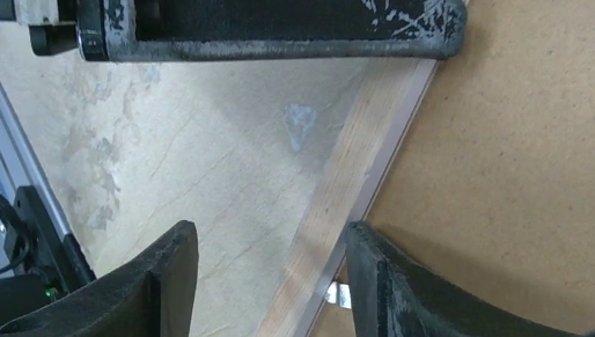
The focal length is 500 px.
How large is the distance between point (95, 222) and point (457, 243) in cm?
24.0

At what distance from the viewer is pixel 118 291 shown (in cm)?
9.0

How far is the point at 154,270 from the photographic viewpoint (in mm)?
101

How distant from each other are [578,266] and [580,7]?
0.060 m

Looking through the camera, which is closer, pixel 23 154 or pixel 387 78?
pixel 387 78

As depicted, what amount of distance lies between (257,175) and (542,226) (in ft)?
0.362

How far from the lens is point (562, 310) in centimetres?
12.2

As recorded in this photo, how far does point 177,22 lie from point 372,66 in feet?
0.196

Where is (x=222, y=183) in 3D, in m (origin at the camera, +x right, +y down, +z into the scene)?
(-0.033, 0.007, 0.220)

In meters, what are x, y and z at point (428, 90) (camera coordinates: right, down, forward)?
(0.036, -0.022, 0.142)

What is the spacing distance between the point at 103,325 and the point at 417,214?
0.325ft

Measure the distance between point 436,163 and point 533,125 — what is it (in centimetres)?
2.8

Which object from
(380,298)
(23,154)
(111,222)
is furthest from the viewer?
(23,154)

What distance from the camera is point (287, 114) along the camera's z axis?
0.192 metres

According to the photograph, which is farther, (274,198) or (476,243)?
(274,198)

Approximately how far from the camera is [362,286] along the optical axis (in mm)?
125

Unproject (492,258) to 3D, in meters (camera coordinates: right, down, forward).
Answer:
(0.051, 0.024, 0.134)

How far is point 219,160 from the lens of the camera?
22.1 cm

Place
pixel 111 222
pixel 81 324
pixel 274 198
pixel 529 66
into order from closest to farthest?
pixel 81 324 → pixel 529 66 → pixel 274 198 → pixel 111 222

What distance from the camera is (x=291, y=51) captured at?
0.110 m

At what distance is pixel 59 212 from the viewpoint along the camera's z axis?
1.132ft

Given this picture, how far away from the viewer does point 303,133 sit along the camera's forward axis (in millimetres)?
186

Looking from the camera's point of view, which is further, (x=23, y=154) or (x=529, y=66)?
(x=23, y=154)
